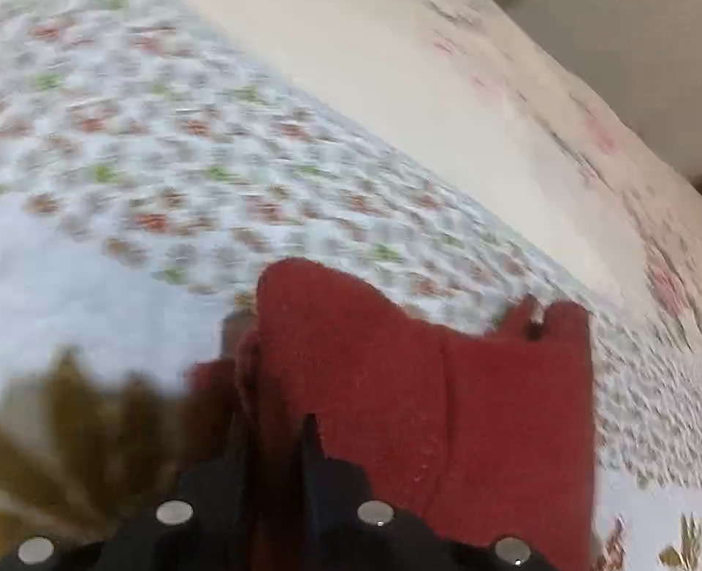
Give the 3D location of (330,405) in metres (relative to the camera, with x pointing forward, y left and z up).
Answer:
(0.137, 0.006, -0.038)

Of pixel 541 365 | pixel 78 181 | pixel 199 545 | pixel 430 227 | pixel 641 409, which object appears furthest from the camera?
pixel 641 409

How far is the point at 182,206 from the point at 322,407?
4.49 inches

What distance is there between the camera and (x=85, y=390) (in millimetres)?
136

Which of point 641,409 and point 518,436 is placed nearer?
point 518,436

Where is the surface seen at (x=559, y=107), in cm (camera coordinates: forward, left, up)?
(66.5, -36.7, 30.5)

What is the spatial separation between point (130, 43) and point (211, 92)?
55mm

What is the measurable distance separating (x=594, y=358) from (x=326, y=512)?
0.377m

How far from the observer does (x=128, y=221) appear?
17.1 cm

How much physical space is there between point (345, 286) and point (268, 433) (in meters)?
0.066

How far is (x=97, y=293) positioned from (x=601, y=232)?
549 mm

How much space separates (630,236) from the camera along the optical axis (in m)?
0.588

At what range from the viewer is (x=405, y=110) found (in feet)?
1.130

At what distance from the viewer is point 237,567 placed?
0.064 metres

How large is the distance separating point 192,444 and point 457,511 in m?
0.107

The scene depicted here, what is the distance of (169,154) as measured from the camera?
0.643ft

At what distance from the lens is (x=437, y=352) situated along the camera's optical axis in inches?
7.22

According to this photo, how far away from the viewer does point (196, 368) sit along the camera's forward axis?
0.163m

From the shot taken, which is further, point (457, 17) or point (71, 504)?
point (457, 17)

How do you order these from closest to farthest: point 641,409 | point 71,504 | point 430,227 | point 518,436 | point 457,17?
point 71,504 → point 518,436 → point 430,227 → point 641,409 → point 457,17

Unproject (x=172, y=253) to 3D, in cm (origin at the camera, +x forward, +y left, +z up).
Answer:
(17.8, 7.5, 1.4)

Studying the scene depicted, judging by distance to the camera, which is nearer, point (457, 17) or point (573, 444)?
point (573, 444)

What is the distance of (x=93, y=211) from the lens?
0.162 meters
